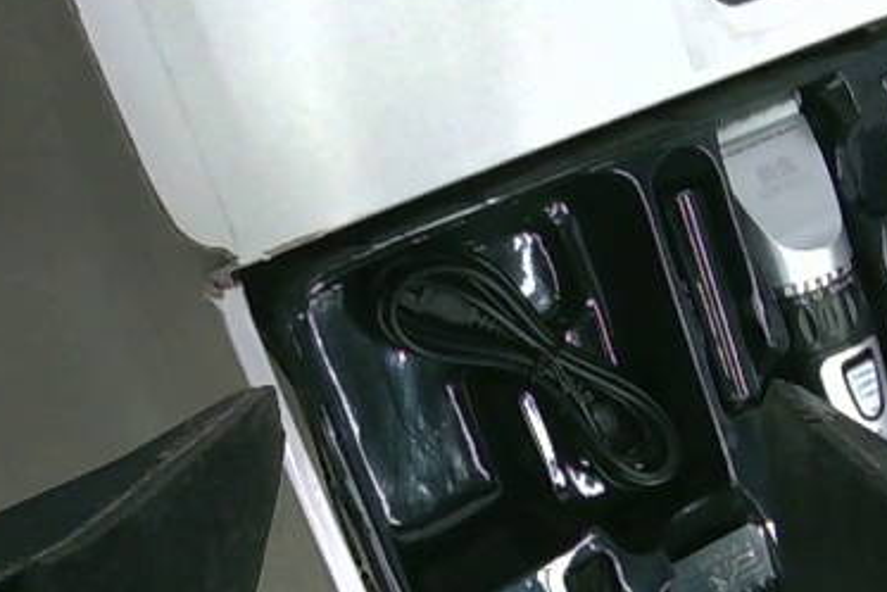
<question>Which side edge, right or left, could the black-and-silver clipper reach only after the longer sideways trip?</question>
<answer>Left</answer>
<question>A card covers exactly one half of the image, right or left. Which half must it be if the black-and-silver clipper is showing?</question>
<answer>Left</answer>
